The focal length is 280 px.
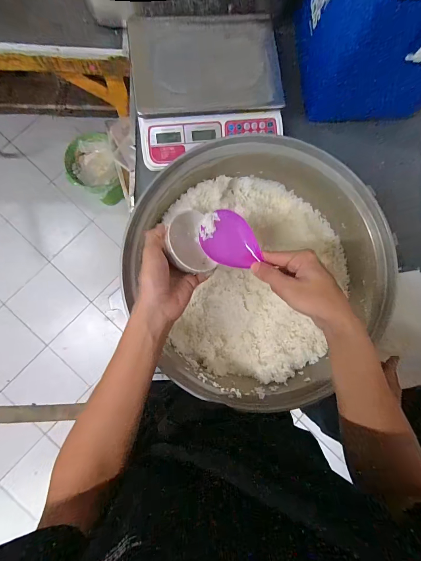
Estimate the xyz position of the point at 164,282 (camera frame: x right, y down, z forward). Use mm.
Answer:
(-61, 3, 370)

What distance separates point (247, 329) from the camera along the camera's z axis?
58.7cm

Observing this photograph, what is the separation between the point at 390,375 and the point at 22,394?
1.567 metres

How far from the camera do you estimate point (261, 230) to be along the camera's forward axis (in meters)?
0.613

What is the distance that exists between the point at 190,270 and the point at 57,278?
1.275m

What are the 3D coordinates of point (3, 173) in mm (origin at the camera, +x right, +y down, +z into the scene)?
(-1068, -553, 1437)

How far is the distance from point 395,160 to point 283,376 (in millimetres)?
700

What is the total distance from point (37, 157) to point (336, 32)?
1488 mm

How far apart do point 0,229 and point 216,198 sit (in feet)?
6.542

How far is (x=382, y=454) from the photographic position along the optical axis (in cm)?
35.2

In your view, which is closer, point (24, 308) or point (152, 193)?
point (152, 193)

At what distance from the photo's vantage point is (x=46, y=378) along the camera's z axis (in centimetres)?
138.4

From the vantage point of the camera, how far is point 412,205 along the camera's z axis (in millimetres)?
766

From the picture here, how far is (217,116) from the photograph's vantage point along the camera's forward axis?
628mm

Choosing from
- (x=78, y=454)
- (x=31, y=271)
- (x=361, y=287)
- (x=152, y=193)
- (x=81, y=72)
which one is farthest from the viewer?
(x=31, y=271)

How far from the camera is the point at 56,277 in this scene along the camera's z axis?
1.422 meters

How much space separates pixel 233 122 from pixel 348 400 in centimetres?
59.4

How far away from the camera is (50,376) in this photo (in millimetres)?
1389

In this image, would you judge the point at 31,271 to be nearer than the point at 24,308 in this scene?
No

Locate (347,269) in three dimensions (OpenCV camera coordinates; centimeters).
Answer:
(29.1, -2.2, 59.2)

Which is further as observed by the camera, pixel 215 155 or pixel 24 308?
pixel 24 308

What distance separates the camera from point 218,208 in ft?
1.884

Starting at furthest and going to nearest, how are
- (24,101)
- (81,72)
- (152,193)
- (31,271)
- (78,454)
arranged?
(31,271) → (24,101) → (81,72) → (152,193) → (78,454)
